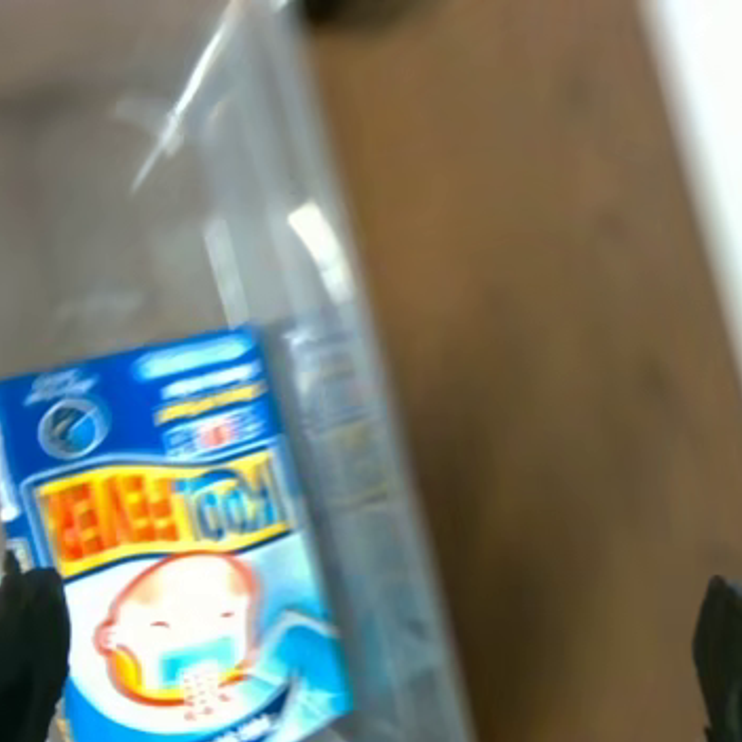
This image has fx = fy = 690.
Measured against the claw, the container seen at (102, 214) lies left.
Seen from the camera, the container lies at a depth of 29 cm.
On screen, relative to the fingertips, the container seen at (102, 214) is higher.
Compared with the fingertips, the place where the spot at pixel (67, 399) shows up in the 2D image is higher.
